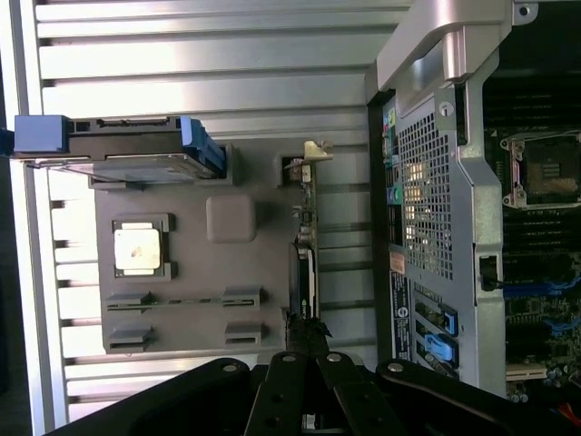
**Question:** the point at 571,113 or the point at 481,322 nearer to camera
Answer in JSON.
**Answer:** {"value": "point at 481,322"}

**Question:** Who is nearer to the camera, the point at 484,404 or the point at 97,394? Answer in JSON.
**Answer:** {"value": "point at 484,404"}

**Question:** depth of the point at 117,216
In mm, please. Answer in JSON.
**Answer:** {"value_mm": 343}

